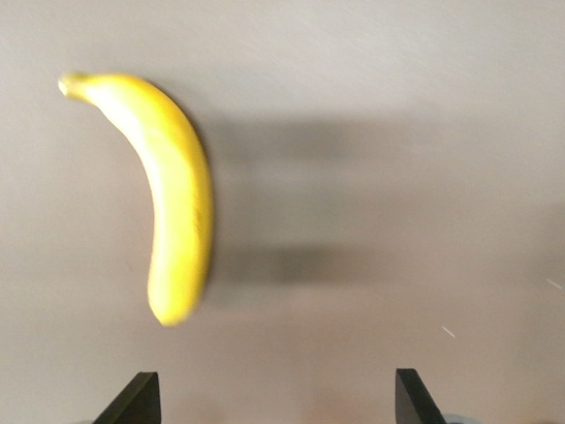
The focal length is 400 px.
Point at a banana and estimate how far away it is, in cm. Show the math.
Position in the image: (144, 114)
Edges: (112, 74), (202, 289)
Apparent span = sqrt((202 - 112)**2 + (289 - 74)**2) = 233 px
True span ~ 16.1 cm
Distance = focal length * true span / apparent span = 400 * 16.1 / 233 = 27.6 cm
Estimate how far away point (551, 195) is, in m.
0.286
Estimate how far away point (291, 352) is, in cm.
34.3
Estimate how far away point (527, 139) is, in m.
0.274
